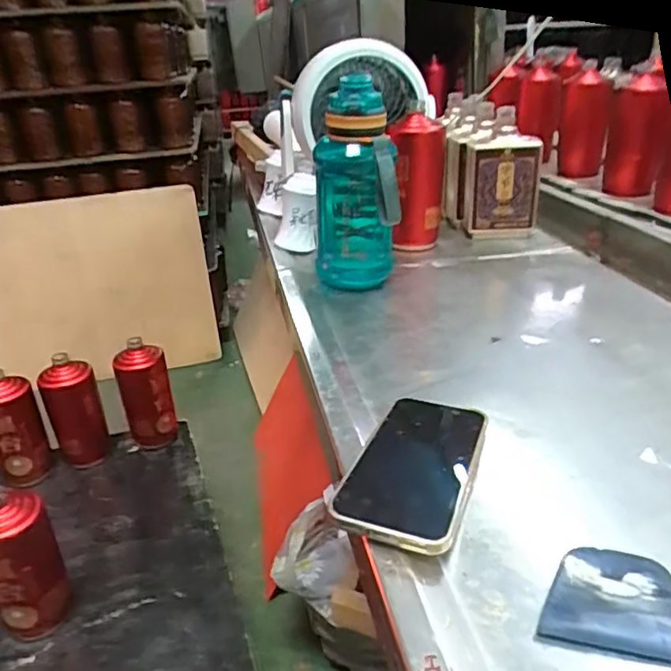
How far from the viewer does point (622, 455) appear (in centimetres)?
42.6

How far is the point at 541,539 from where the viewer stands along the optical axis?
352mm

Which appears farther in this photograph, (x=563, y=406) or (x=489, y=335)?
(x=489, y=335)

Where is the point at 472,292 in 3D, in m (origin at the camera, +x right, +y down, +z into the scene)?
(0.169, -0.053, 0.728)

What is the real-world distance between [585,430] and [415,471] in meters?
0.16

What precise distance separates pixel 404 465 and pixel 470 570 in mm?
79

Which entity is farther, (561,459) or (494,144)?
(494,144)

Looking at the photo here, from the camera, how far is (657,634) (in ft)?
0.95

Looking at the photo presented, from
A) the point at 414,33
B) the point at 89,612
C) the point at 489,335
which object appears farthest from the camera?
the point at 414,33

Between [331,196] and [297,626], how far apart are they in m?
0.74

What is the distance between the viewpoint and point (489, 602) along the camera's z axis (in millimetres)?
315

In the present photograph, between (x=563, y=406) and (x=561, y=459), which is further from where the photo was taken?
(x=563, y=406)

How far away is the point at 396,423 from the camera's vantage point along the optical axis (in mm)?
440

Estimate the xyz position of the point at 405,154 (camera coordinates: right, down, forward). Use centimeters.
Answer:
(9.3, -24.2, 78.8)

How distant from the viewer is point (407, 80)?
2.859 ft

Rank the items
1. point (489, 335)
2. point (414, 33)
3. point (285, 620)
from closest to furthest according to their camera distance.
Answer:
point (489, 335)
point (285, 620)
point (414, 33)

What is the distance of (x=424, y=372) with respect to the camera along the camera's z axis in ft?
1.76

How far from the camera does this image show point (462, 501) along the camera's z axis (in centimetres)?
37.3

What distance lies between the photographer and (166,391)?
973 millimetres

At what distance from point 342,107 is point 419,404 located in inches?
13.86

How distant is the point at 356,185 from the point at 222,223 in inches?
78.17

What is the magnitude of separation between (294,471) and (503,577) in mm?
1002

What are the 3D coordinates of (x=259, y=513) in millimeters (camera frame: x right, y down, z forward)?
(-174, 406, 1347)
